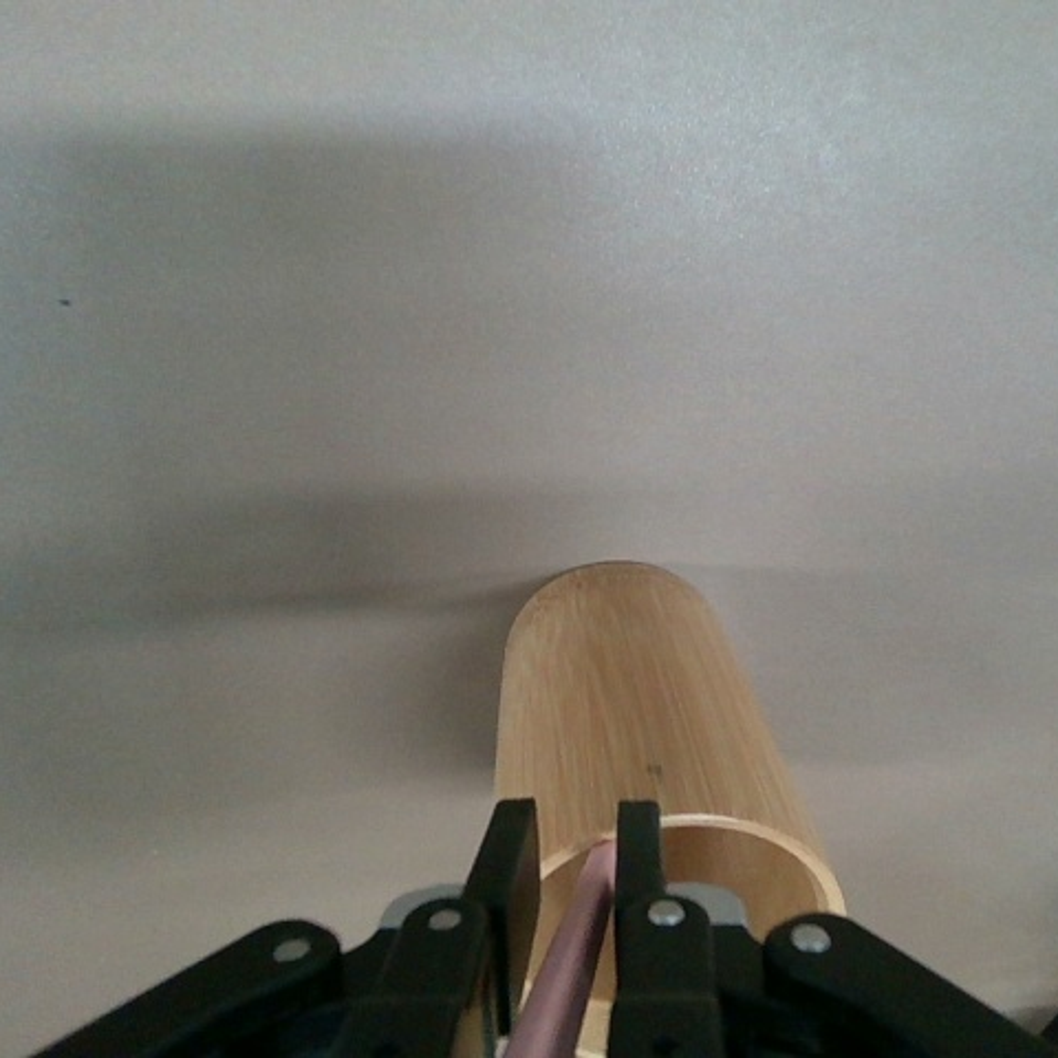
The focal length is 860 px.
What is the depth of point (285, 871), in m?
0.33
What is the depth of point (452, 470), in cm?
27.3
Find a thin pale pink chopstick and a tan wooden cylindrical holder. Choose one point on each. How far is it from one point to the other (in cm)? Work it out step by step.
Thin pale pink chopstick: at (549, 1023), depth ≈ 11.4 cm
Tan wooden cylindrical holder: at (627, 704), depth ≈ 21.8 cm
Offset in the image plane ≈ 2.4 cm
Depth offset = 21.8 - 11.4 = 10.4 cm
Distance = √(offset in the image plane² + depth offset²) = √(2.4² + 10.4²) = 10.7 cm
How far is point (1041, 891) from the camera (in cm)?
37.8
